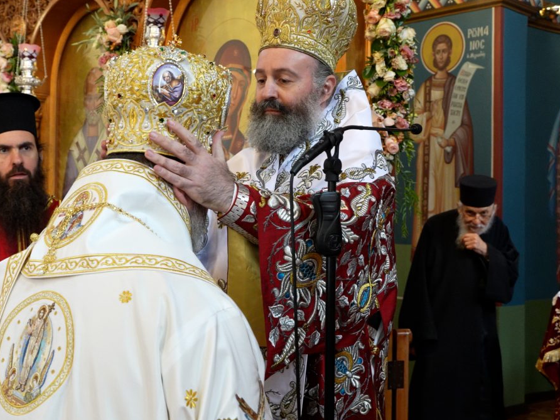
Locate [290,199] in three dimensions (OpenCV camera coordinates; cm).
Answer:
(3, -3, 220)

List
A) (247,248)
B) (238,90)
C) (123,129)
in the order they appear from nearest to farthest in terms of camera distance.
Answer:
1. (123,129)
2. (247,248)
3. (238,90)

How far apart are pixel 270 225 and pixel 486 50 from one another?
5393mm

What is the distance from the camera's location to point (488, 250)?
4987 mm

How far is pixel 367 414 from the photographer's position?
8.31ft

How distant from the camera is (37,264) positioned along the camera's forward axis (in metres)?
1.67

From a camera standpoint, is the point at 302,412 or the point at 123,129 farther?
the point at 302,412

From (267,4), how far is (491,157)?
15.2 ft

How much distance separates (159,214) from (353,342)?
98 centimetres

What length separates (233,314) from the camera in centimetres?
158

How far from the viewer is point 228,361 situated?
153 centimetres

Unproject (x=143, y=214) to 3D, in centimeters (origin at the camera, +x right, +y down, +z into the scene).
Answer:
(-27, 1, 167)

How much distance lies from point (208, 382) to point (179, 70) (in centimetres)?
71

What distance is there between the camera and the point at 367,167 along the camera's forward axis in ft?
8.19

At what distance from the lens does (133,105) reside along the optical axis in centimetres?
179

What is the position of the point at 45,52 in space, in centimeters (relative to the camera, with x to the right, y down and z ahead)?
(-197, -132, 699)

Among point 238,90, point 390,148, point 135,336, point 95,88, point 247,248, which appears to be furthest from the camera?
point 95,88

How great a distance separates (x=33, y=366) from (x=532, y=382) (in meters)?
6.79

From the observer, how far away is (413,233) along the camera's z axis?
7663mm

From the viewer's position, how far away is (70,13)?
271 inches

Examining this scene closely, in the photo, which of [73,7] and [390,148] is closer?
[390,148]

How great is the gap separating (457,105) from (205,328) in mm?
6215

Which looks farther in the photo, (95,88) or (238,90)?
(95,88)
